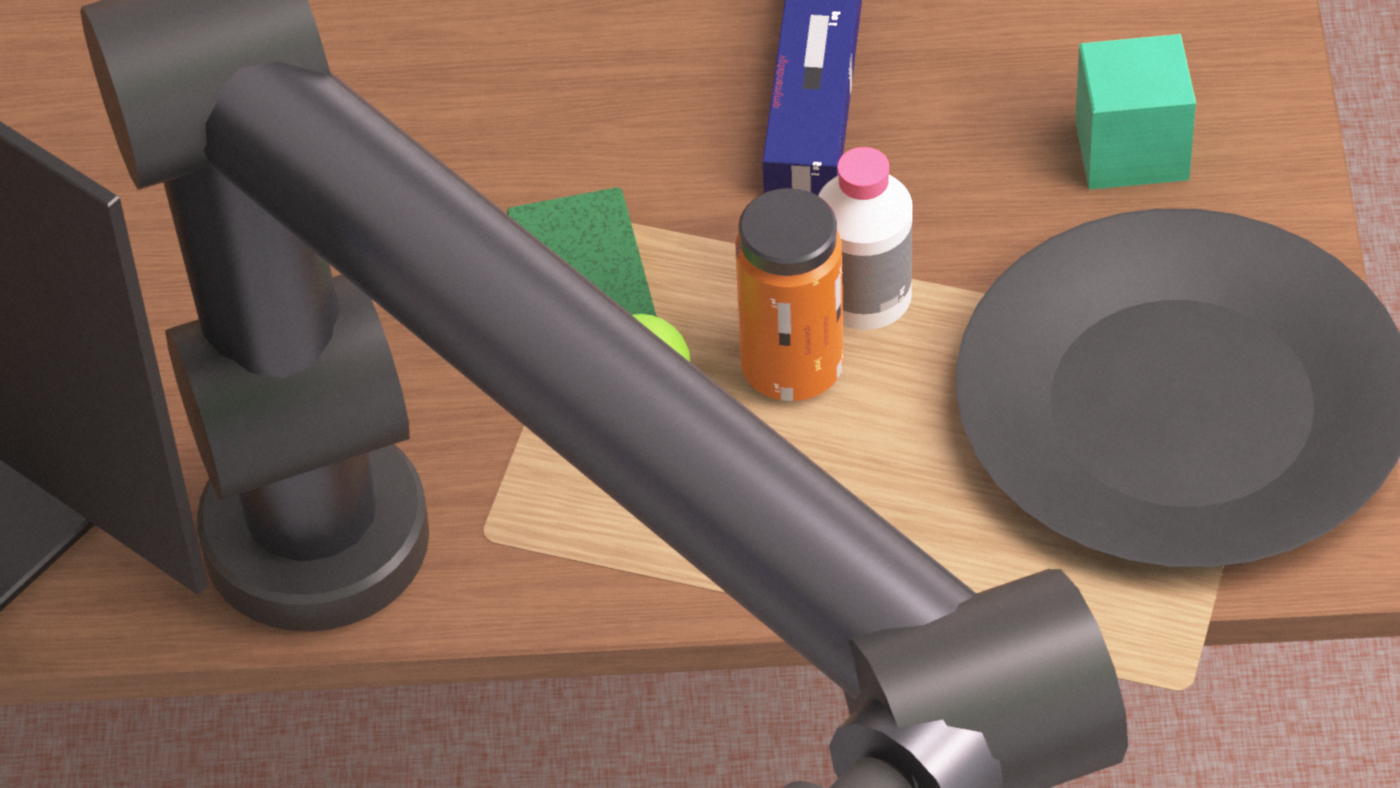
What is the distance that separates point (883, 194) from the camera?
8.019ft

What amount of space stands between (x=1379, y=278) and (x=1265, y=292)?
1113 mm

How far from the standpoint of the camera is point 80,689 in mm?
2393

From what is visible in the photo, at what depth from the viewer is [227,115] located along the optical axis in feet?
7.04

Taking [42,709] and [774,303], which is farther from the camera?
[42,709]

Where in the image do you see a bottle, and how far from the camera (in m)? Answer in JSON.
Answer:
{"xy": [872, 239], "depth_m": 2.449}

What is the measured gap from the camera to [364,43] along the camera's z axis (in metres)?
2.68

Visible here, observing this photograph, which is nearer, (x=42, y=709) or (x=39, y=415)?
(x=39, y=415)

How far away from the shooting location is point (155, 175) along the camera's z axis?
2.17 metres

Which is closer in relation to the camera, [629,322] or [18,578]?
[629,322]

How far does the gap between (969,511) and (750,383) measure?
15.8 centimetres

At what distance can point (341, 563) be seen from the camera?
2.38 metres

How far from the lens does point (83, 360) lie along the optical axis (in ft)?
7.06

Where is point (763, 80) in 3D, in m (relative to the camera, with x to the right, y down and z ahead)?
(0.040, -0.200, 2.643)

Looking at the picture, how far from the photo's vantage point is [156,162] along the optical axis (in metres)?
2.16

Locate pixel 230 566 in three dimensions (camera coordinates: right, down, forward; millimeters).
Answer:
(-269, 99, 2381)

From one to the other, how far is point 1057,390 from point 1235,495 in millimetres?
128

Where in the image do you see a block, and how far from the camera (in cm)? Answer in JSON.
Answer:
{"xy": [1135, 111], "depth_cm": 252.1}

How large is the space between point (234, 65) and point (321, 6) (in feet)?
1.83
